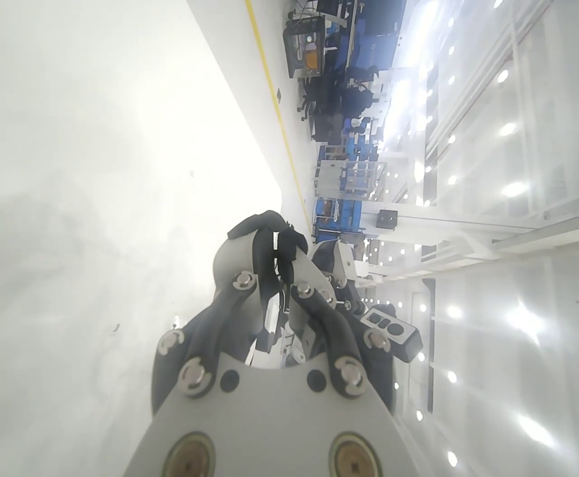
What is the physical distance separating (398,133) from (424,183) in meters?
1.972

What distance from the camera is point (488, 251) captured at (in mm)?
6436

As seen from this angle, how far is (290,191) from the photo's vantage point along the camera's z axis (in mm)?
3366

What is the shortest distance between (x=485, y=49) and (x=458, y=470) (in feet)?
41.861

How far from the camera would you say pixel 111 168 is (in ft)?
0.625

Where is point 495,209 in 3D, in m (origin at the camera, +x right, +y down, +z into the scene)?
(6.419, -0.817, 5.959)

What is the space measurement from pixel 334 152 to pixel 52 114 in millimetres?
6862

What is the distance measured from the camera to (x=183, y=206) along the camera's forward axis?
0.286 metres

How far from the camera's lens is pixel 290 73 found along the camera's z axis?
2.548 metres

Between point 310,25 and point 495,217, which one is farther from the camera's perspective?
point 495,217

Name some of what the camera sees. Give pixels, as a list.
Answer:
- thin black strip (284, 294)

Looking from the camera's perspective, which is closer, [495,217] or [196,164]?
[196,164]

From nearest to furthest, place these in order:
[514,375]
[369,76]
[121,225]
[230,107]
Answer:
1. [121,225]
2. [230,107]
3. [369,76]
4. [514,375]

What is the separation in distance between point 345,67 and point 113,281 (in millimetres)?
3933

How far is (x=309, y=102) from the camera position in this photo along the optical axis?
10.782 feet

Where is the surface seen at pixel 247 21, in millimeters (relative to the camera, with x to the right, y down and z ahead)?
(-234, -1649, 1538)

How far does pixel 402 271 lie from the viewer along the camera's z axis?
8.100 meters

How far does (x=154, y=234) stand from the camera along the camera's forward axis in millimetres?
245
